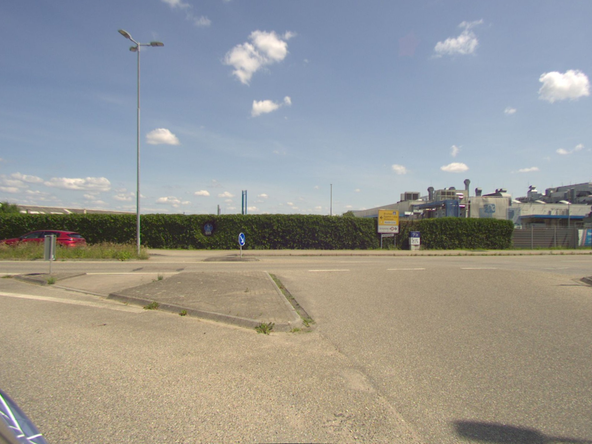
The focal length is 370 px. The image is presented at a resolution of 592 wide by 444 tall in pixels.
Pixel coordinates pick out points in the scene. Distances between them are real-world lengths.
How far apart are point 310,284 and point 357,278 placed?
1.93 m

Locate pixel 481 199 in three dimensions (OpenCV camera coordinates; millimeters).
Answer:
(31157, -3661, 61699)

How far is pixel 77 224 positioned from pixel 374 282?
2298cm

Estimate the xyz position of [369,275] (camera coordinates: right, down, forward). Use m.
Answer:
(2.51, 1.76, 12.60)

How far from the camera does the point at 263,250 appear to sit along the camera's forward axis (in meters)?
26.5

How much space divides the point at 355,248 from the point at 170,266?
1531 centimetres

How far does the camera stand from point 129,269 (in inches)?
567

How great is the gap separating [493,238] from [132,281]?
28.7m

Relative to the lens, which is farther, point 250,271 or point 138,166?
point 138,166

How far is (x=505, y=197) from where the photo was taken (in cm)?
6399

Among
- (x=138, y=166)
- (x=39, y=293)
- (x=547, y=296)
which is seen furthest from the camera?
(x=138, y=166)

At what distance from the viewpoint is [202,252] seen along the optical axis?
85.5 feet

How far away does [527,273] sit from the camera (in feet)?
42.3

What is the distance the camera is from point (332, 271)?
13817 millimetres

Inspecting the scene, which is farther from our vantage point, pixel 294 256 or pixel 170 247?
pixel 170 247

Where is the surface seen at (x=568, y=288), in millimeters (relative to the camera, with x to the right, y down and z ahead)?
(6935, 1630, 9369)

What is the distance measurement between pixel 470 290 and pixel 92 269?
43.2ft

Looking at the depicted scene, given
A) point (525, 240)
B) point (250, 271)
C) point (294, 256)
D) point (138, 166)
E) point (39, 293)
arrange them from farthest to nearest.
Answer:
point (525, 240)
point (294, 256)
point (138, 166)
point (250, 271)
point (39, 293)

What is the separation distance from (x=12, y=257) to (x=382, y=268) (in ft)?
53.4

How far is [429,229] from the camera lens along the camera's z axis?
28.7m

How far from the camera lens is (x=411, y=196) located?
239ft

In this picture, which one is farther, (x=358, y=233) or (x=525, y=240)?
(x=525, y=240)

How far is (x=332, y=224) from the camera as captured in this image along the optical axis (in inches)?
1068
